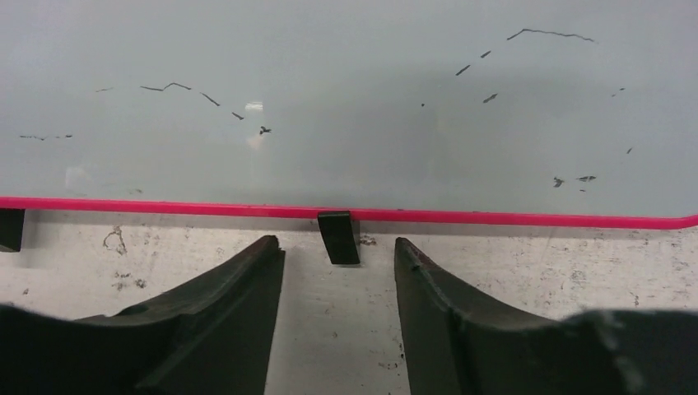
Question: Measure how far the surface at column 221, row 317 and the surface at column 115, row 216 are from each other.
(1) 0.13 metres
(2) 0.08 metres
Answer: (1)

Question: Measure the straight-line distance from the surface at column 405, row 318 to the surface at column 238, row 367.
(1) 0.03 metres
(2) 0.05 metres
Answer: (2)

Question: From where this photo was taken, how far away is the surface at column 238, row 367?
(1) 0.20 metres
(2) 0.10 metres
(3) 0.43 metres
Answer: (2)

